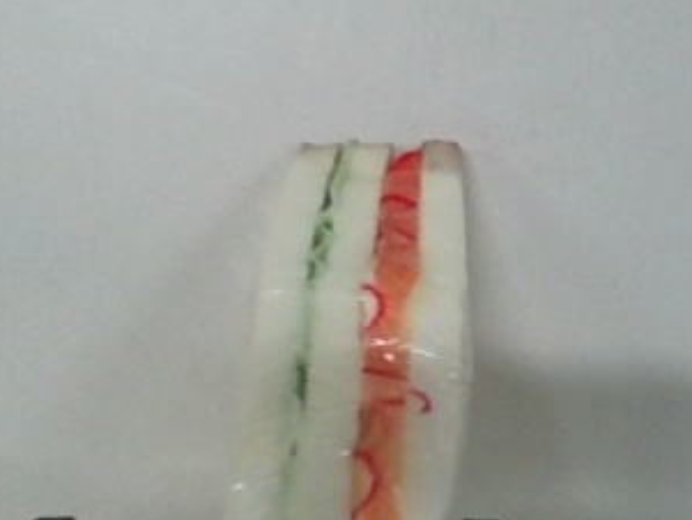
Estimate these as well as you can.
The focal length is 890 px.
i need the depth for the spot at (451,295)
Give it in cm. 20.4 cm
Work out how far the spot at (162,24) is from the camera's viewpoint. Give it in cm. 26.0 cm
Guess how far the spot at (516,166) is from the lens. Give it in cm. 25.8 cm
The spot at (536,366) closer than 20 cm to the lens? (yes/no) No
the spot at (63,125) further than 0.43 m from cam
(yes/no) No
